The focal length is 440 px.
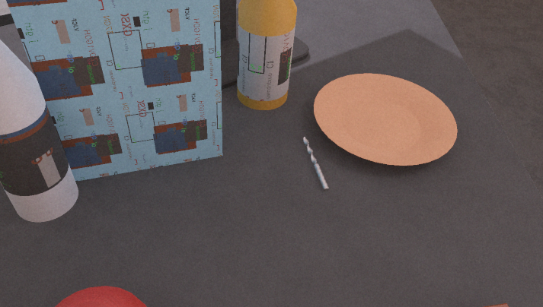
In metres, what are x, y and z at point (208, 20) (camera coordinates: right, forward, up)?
(-0.054, 0.371, 0.114)

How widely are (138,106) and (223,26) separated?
0.871ft

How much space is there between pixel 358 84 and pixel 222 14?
21.5 centimetres

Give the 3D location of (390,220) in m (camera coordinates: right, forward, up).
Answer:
(0.119, 0.446, -0.067)

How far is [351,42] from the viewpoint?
68.4 centimetres

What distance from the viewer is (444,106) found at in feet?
1.81

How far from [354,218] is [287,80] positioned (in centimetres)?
19.6

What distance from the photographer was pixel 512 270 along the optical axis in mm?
416

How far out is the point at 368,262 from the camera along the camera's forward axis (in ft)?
1.35

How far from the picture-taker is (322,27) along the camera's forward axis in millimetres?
712

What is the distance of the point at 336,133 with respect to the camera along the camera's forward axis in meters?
0.51

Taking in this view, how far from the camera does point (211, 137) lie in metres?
0.47

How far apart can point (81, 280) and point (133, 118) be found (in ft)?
0.51

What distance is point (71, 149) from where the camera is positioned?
42.2cm
